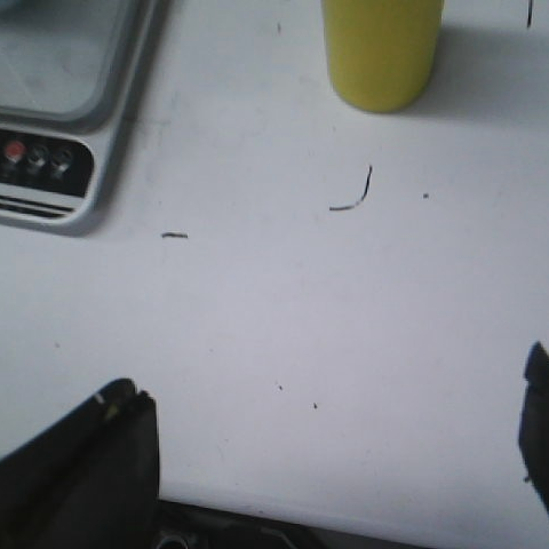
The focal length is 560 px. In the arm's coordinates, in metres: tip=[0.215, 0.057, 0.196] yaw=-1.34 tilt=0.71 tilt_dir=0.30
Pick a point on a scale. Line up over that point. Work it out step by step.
Scale: at (48, 65)
Going straight down, the gripper lands at: (362, 447)
Error right in the image: about -0.169 m
Error up in the image: about 0.210 m
Image right, in the arm's axes = (cos(yaw), sin(yaw)) = (cos(-1.34), sin(-1.34)) = (0.229, -0.973)
Image up, in the arm's axes = (-sin(yaw), cos(yaw)) = (0.973, 0.229)
Move = error right * image right + error up * image up = -0.169 * (0.229, -0.973) + 0.210 * (0.973, 0.229) = (0.166, 0.213) m
Target = tip + move = (0.215, 0.057) + (0.166, 0.213) = (0.381, 0.270) m
Distance to move = sqrt(0.166^2 + 0.213^2) = 0.270 m
Lined up to begin with (within 0.02 m)? 0.270 >= 0.02, so no
